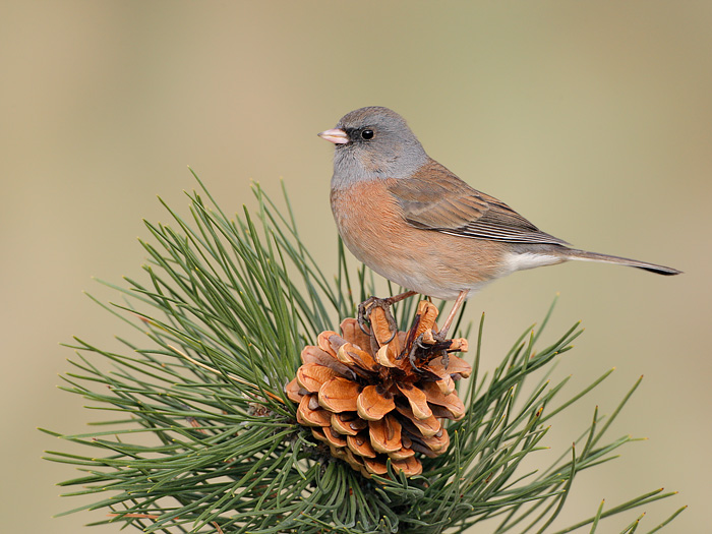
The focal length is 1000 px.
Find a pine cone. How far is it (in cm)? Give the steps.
Pixel: (380, 391)
Edge pixels: (297, 411), (470, 370)
Size in pixels = √((470 - 297)² + (411 - 370)²) = 178 px
Actual size ≈ 6.6 cm
Distance from the camera = focal length × actual size / size in pixels = 1000 × 6.6 / 178 = 37.1 cm
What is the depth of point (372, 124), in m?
0.525
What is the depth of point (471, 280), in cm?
49.0
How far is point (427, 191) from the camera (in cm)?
52.4
